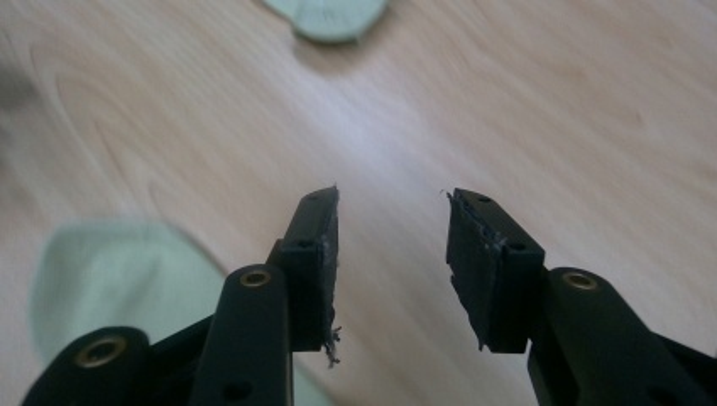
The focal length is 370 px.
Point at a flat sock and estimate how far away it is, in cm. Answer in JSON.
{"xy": [119, 271], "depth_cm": 16.9}
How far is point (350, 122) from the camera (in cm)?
20.4
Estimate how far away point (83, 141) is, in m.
0.194
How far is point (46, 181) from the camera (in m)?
0.186
